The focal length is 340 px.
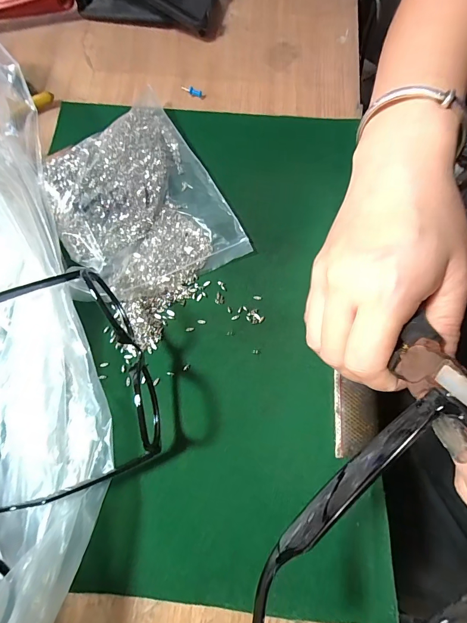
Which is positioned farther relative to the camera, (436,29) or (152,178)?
(152,178)

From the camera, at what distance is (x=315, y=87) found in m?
0.36

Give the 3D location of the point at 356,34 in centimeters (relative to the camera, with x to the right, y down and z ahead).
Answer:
(13.8, -31.0, 37.8)

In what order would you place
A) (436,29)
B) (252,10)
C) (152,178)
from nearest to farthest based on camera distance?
(436,29)
(152,178)
(252,10)

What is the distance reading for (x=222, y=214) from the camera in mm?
307

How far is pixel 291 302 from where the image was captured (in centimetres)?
29.3

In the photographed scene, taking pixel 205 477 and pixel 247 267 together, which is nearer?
pixel 205 477

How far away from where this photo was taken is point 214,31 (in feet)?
1.22

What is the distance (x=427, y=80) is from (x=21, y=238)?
0.34 m

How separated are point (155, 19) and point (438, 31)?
0.30 metres

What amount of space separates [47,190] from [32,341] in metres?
0.13

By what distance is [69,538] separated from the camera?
0.22 m

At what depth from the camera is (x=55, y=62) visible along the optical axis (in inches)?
14.77

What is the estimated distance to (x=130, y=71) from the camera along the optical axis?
1.211 ft

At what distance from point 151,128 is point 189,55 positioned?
115mm

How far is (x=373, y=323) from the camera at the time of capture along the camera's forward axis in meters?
0.15

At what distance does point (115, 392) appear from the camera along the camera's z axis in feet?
0.90

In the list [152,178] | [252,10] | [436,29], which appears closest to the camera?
[436,29]

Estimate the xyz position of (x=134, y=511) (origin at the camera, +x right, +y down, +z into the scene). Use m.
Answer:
(-0.075, 0.151, 0.255)

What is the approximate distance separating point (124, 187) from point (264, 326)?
0.17m

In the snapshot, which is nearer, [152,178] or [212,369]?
[212,369]

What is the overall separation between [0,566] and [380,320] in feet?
0.91

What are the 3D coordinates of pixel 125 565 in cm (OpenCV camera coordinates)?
(-7.9, 18.5, 24.6)
